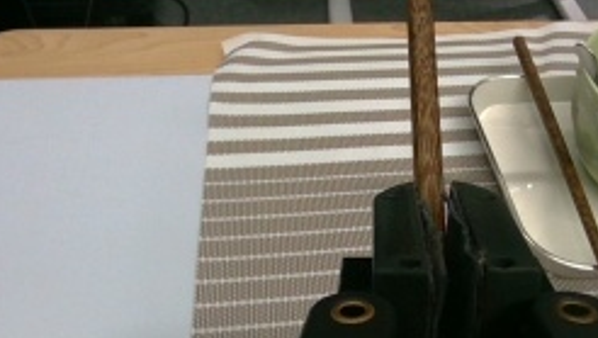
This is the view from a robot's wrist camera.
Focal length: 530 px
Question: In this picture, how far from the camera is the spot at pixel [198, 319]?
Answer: Depth: 23.7 centimetres.

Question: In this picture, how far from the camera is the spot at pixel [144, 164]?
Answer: Depth: 31.1 centimetres.

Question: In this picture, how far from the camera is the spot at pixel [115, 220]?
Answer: Depth: 28.2 centimetres.

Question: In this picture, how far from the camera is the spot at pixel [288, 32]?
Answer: Depth: 44.3 centimetres.

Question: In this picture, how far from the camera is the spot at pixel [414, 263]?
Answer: Depth: 7.9 centimetres.

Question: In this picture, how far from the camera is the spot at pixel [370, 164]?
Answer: Depth: 30.2 centimetres.

